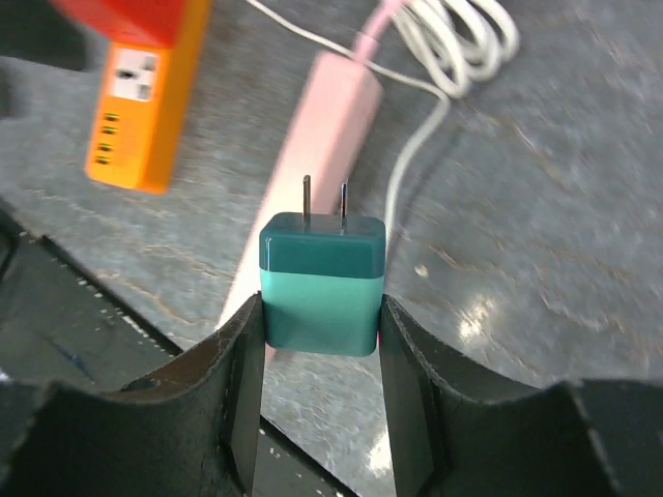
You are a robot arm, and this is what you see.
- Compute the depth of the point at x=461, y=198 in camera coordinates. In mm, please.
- 253 mm
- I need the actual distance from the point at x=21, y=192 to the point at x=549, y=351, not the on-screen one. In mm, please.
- 430 mm
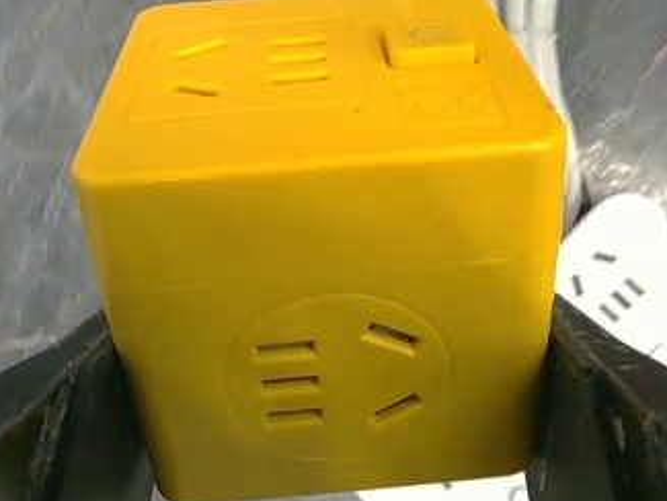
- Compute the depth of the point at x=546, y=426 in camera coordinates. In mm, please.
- 124 mm
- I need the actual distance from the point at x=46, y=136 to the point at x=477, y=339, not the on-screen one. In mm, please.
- 279 mm
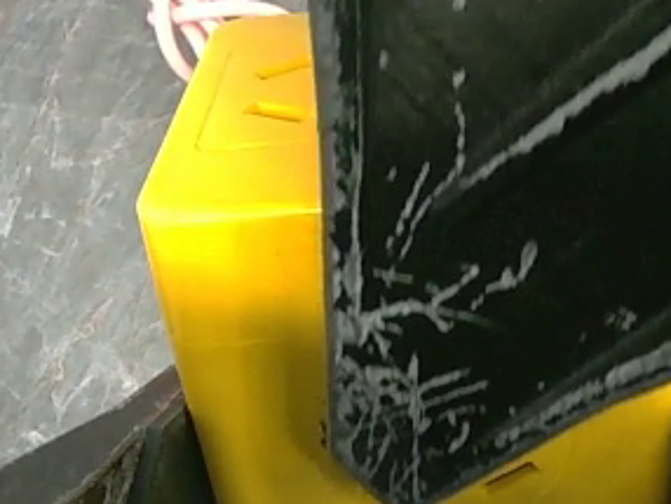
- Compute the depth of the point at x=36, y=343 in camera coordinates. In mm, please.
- 446 mm
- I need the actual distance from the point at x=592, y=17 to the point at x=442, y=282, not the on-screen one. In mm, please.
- 27 mm
